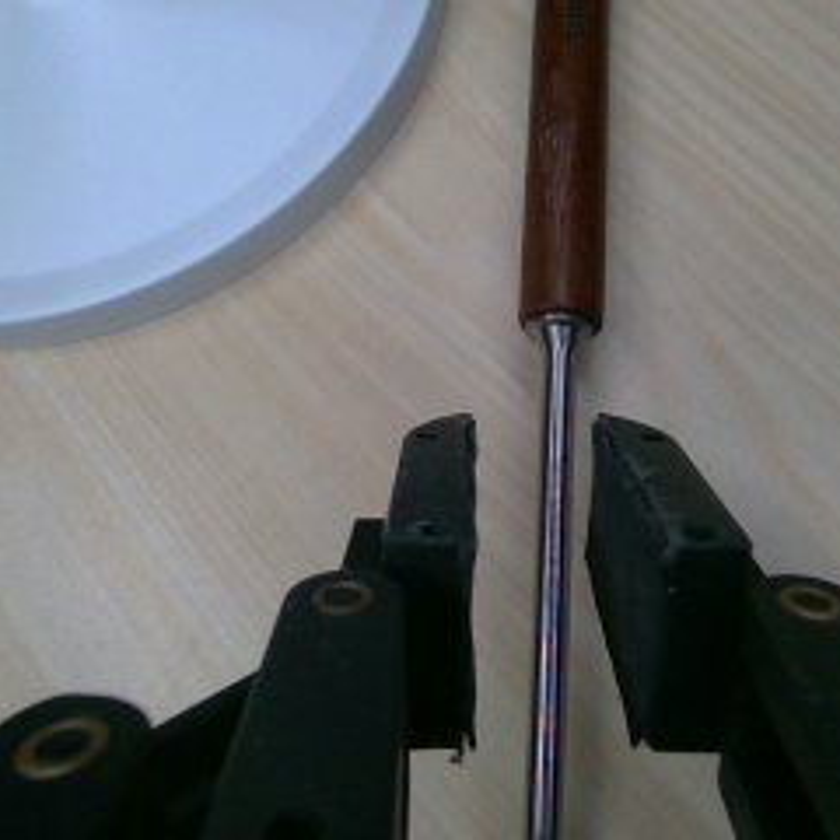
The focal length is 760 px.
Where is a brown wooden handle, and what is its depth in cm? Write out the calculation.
Position in the image: (565, 253)
Edges: (530, 161), (604, 164)
Span in the image = √((604 − 530)² + (164 − 161)²) = 74 px
True span ≈ 1.6 cm
Depth = focal length × true span ÷ span in the image = 760 × 1.6 ÷ 74 = 16.4 cm
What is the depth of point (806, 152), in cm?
17.7
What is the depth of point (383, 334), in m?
0.173
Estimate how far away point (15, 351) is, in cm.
18.0
